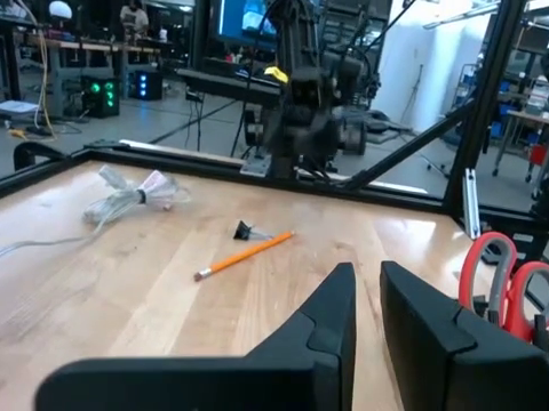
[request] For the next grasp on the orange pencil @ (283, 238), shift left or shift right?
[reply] Confirmed: left.
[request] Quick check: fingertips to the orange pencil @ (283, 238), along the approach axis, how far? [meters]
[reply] Approximately 0.390 m.
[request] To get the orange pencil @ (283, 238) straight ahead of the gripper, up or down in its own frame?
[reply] Shift down.
